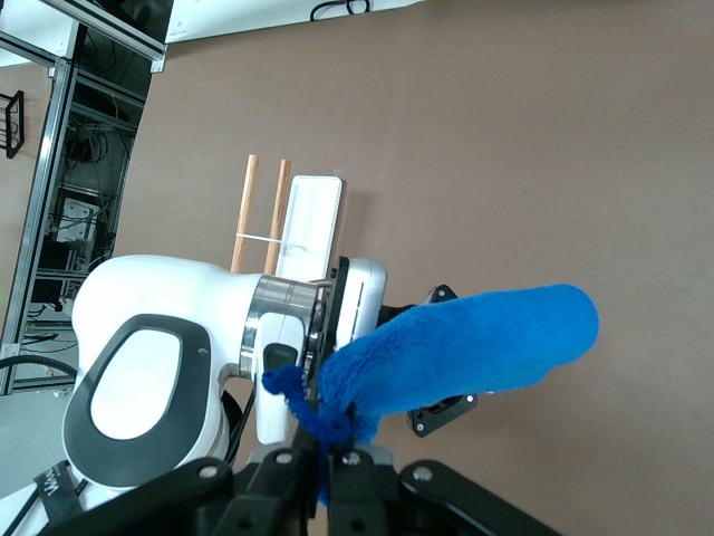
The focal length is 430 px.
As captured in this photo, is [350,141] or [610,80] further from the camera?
[350,141]

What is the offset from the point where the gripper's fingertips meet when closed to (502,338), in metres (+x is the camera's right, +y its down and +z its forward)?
(0.071, -0.031, 0.018)

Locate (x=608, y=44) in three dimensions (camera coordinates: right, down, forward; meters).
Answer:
(0.297, -0.270, 0.511)

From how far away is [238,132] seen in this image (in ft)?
2.870

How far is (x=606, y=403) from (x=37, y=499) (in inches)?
20.51

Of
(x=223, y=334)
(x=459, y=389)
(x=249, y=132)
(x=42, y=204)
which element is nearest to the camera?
(x=459, y=389)

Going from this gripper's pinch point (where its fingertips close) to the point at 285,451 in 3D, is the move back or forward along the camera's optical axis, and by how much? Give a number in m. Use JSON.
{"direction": "back", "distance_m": 0.043}

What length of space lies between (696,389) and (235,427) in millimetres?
446

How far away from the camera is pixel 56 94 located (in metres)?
1.382

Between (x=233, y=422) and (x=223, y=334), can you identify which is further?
(x=233, y=422)

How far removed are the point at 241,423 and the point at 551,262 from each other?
0.393 metres

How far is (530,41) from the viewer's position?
0.564m

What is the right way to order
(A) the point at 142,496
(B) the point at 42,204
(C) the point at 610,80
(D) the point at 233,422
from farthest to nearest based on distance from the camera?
(B) the point at 42,204, (C) the point at 610,80, (D) the point at 233,422, (A) the point at 142,496

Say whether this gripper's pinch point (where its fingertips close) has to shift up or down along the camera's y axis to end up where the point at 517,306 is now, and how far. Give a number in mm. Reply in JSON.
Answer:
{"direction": "up", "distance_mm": 43}

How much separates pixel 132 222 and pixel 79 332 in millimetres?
860

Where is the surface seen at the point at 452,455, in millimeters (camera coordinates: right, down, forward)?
(120, 241, 560)

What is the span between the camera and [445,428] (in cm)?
56.8

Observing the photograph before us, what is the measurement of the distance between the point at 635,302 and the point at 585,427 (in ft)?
0.491

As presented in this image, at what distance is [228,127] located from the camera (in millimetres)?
895

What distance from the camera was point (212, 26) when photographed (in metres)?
0.959

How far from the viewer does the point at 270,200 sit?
0.799 m

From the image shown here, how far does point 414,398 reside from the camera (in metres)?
0.164

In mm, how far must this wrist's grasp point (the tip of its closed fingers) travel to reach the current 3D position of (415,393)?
34

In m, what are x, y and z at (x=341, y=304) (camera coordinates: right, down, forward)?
(-0.013, 0.024, 0.302)

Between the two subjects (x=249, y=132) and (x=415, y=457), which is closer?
(x=415, y=457)

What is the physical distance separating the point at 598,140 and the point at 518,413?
0.340m

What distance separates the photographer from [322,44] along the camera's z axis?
2.528 feet
